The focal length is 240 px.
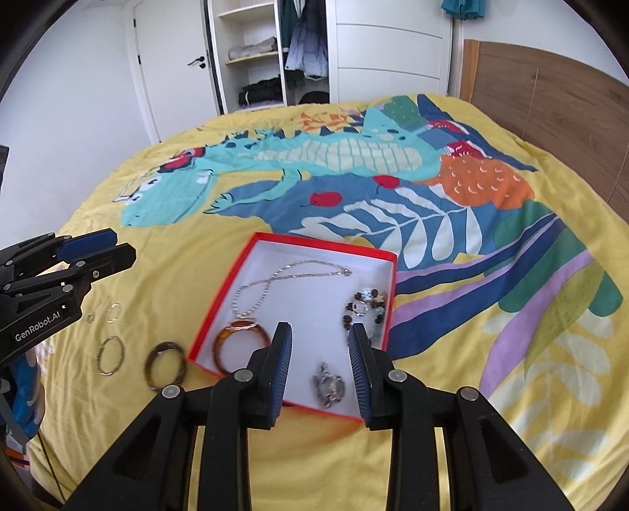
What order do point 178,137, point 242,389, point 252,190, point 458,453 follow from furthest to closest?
point 178,137
point 252,190
point 242,389
point 458,453

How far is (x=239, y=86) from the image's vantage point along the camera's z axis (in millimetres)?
1300

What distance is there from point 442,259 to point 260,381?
32.9 cm

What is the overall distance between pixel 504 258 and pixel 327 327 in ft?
0.971

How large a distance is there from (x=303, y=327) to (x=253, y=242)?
0.476ft

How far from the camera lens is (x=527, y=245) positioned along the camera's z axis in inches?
10.78

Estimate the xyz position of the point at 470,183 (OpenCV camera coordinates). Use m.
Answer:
(0.310, -0.175, 0.410)

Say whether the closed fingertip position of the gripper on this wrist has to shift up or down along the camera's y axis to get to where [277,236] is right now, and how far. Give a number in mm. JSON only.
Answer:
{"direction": "up", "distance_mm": 82}

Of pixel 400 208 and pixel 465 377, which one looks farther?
pixel 400 208

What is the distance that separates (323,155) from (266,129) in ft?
1.159

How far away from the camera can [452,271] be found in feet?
1.026

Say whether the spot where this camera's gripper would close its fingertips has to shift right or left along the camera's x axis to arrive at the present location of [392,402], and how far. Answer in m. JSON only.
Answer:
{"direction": "right", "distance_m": 0.022}

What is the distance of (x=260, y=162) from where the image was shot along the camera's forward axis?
0.579 meters

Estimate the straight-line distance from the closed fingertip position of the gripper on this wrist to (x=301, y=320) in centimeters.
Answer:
17.1

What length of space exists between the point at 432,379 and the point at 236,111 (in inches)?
69.70

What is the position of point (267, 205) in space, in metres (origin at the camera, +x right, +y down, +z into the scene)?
(-0.102, -0.121, 0.450)

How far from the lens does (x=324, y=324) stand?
0.954 feet

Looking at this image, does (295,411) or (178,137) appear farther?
(178,137)

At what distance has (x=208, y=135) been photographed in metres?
0.827

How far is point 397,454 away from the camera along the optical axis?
44 mm

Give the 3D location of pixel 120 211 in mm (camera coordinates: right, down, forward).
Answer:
(-596, -168, 525)

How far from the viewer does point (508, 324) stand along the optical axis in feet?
0.805

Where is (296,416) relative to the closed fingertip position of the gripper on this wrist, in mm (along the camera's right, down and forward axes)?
(-26, 118, 90)

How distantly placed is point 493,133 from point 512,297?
56.3 centimetres

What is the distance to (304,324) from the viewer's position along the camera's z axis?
293 millimetres

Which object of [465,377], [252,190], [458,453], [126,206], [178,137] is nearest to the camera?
[458,453]

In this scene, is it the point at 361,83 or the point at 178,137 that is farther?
the point at 361,83
